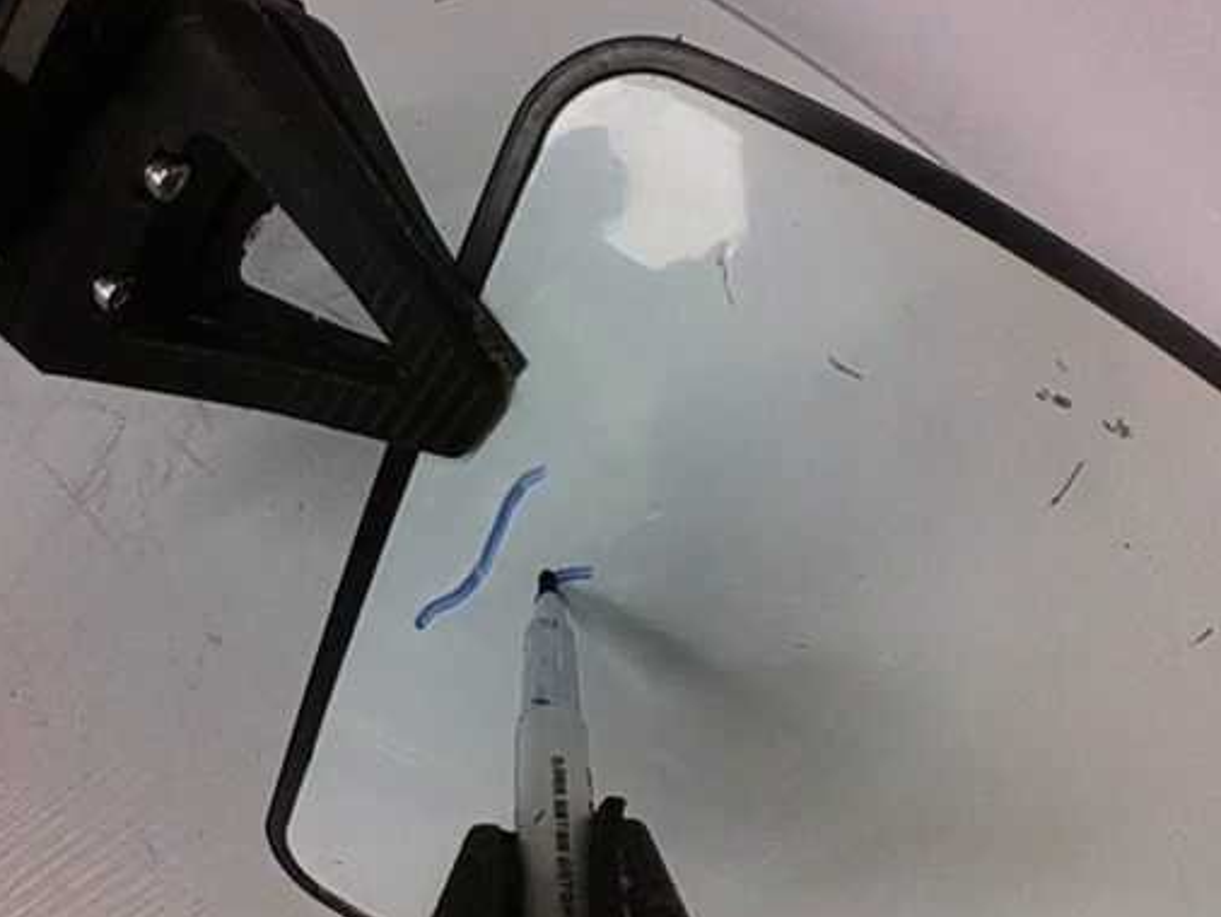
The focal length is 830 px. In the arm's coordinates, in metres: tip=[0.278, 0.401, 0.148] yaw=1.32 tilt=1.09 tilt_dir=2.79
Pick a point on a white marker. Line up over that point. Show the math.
White marker: pixel (548, 710)
Where the gripper would land: (569, 861)
Gap right in the image ≈ -0.003 m
Gap up in the image ≈ 0.020 m
Image right, in the arm's axes = (cos(yaw), sin(yaw)) = (cos(1.32), sin(1.32)) = (0.248, 0.969)
Image up, in the arm's axes = (-sin(yaw), cos(yaw)) = (-0.969, 0.248)
Move = gap right * image right + gap up * image up = -0.003 * (0.248, 0.969) + 0.020 * (-0.969, 0.248) = (-0.020, 0.002) m
Goal = tip + move = (0.278, 0.401) + (-0.020, 0.002) = (0.258, 0.403) m
Length of the move = sqrt((-0.020)^2 + 0.002^2) = 0.02010 m
Lined up before moving (within 0.02 m)? 0.02010 >= 0.02, so no
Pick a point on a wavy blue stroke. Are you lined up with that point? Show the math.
Wavy blue stroke: pixel (488, 556)
Where the gripper would land: (569, 861)
Gap right in the image ≈ -0.009 m
Gap up in the image ≈ 0.052 m
Image right, in the arm's axes = (cos(yaw), sin(yaw)) = (cos(1.32), sin(1.32)) = (0.248, 0.969)
Image up, in the arm's axes = (-sin(yaw), cos(yaw)) = (-0.969, 0.248)
Move = gap right * image right + gap up * image up = -0.009 * (0.248, 0.969) + 0.052 * (-0.969, 0.248) = (-0.053, 0.004) m
Goal = tip + move = (0.278, 0.401) + (-0.053, 0.004) = (0.225, 0.405) m
Length of the move = sqrt((-0.053)^2 + 0.004^2) = 0.053 m
Lined up (within 0.02 m)? 0.053 >= 0.02, so no
